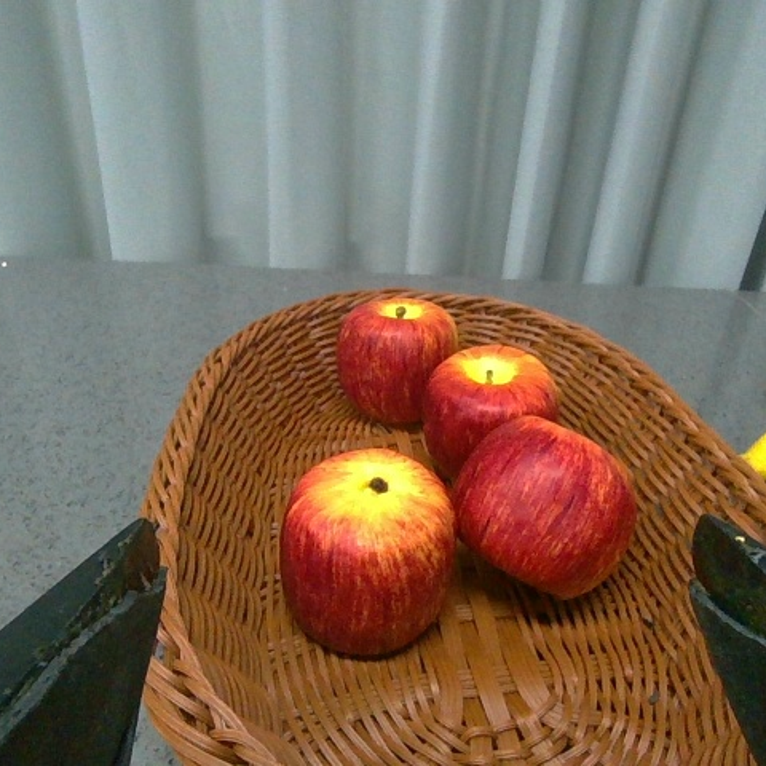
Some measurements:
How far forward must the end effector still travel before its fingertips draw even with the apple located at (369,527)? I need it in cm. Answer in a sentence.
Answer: Counting only the direction the gripper points, the apple located at (369,527) is ahead of the jaw tips by 8.9 centimetres.
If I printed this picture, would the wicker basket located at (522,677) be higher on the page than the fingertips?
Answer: No.
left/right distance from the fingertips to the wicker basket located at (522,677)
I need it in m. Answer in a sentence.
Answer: The left-right offset of the wicker basket located at (522,677) with respect to the end effector is 0.051 metres to the right.
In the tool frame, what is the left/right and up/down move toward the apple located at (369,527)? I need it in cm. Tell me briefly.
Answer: Shift 0.6 centimetres to the left and 8.4 centimetres down.
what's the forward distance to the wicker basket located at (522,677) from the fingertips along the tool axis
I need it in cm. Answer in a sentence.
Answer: The wicker basket located at (522,677) lies ahead of the gripper tips, along the gripper axis, by 7.2 centimetres.
